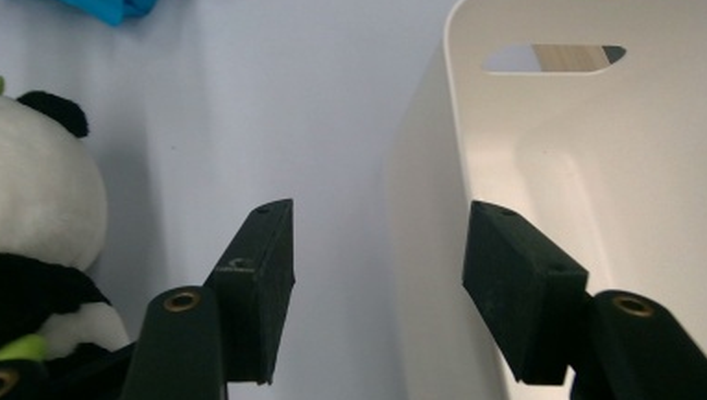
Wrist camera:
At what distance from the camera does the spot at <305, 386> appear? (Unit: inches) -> Approx. 9.7 inches.
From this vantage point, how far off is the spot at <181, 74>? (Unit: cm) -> Approx. 29.9 centimeters.
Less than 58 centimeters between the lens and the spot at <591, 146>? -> Yes.
